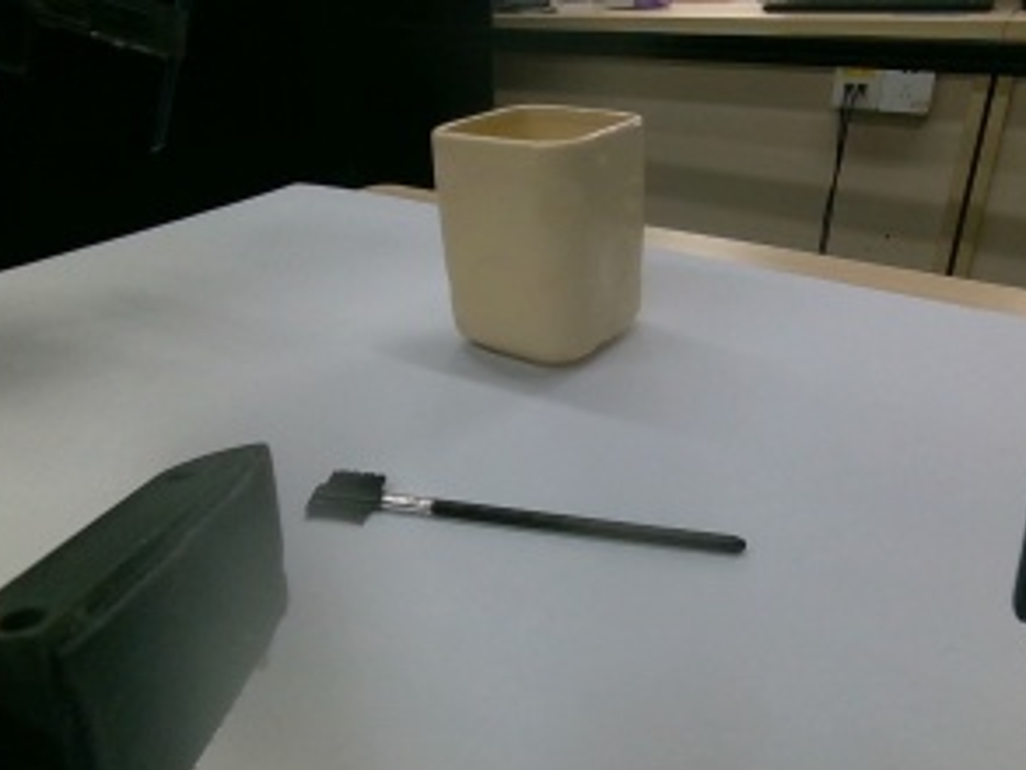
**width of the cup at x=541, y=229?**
9.9 centimeters.

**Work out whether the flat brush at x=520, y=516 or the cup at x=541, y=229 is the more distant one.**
The cup.

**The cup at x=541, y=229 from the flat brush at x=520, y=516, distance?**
13.5 centimeters.

